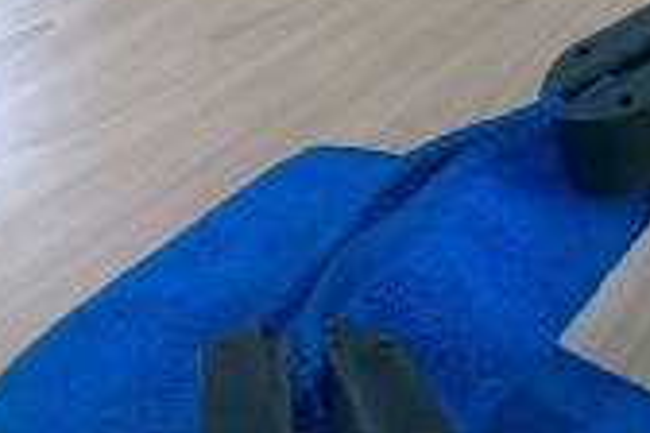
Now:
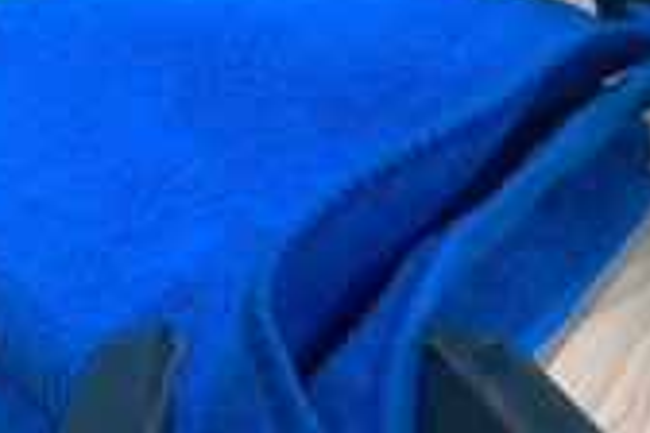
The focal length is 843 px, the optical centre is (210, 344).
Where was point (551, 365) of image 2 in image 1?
out of view
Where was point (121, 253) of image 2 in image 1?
out of view
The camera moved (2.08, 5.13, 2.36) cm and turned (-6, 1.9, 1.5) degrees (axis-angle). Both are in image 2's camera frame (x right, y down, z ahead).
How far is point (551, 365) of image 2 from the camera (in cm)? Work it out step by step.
Same point in image 1: out of view, so can't triangulate
Depth by eye ≈ 16.2 cm
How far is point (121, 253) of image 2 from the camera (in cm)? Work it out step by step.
Same point in image 1: out of view, so can't triangulate
Depth by eye ≈ 12.9 cm
